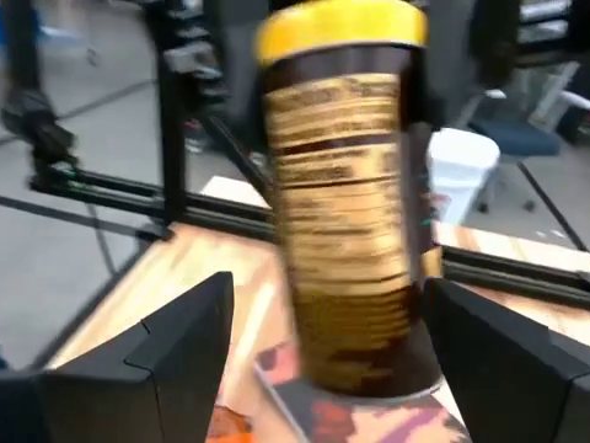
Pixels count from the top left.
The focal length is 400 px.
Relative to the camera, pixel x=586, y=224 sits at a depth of 2429 millimeters.
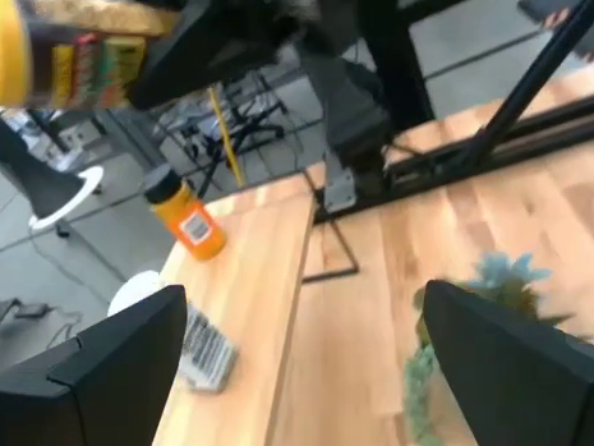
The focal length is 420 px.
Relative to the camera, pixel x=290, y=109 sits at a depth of 2857 millimeters.
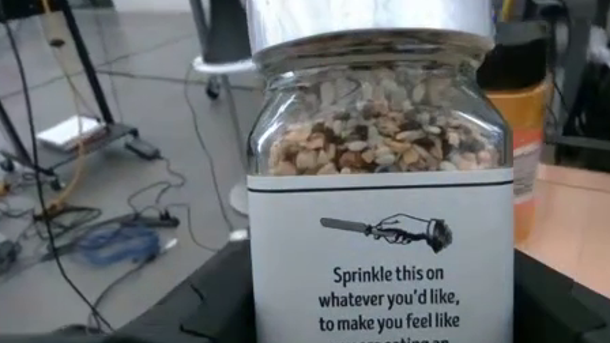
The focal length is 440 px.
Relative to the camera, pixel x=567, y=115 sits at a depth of 1596 millimeters.
